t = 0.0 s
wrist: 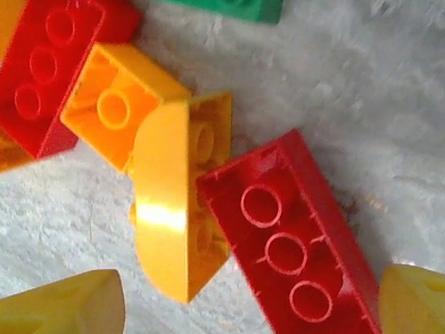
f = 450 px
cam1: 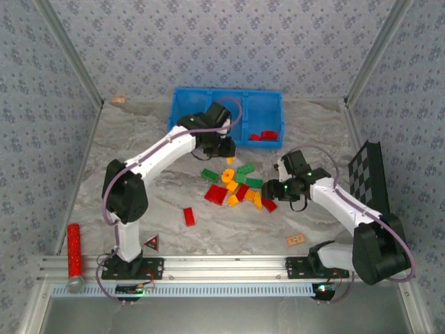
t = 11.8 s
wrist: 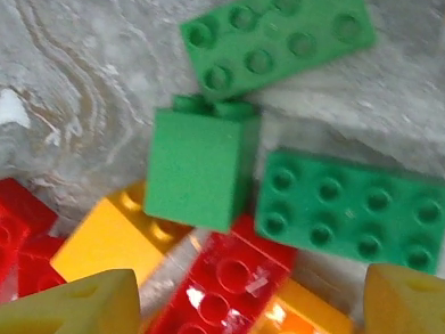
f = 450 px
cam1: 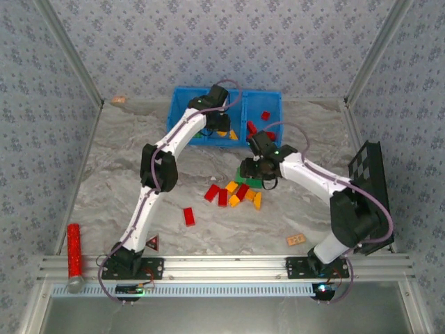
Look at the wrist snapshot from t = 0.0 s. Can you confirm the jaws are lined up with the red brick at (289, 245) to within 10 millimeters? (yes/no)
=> No
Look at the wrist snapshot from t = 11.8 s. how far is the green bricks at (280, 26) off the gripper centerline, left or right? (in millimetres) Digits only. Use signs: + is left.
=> -11
